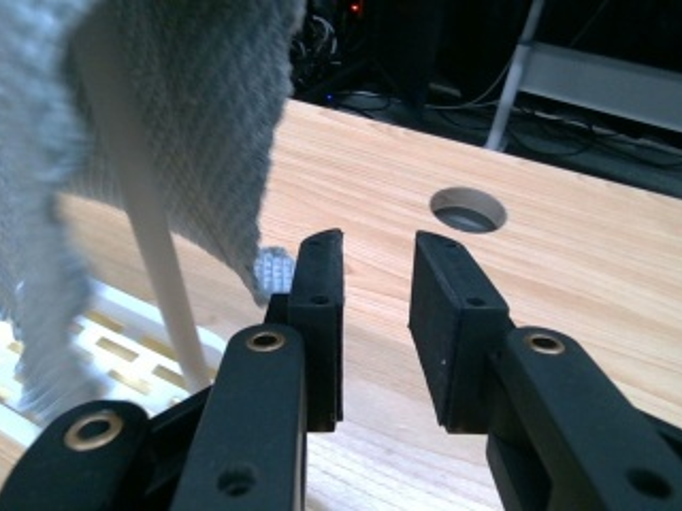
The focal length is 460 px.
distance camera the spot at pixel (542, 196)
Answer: It's about 31.9 centimeters away.
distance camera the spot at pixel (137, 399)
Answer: It's about 18.0 centimeters away.
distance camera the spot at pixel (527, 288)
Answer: It's about 25.3 centimeters away.
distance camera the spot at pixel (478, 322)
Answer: It's about 7.7 centimeters away.
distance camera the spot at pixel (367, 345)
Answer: It's about 22.0 centimeters away.
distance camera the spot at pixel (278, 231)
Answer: It's about 27.7 centimeters away.
